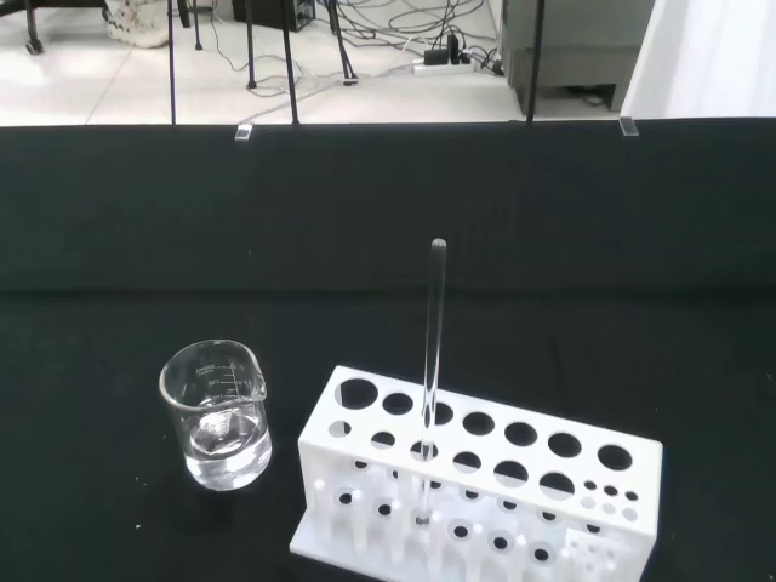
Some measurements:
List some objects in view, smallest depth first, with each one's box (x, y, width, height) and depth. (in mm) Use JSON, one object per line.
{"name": "glass stirring rod", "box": [416, 239, 30, 286], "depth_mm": 390}
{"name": "white test tube rack", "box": [290, 366, 372, 216], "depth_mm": 455}
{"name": "glass beaker", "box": [159, 340, 113, 151], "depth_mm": 572}
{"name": "grey cabinet", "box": [502, 0, 153, 110], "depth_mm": 2292}
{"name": "white power strip", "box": [413, 62, 62, 14], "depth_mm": 2768}

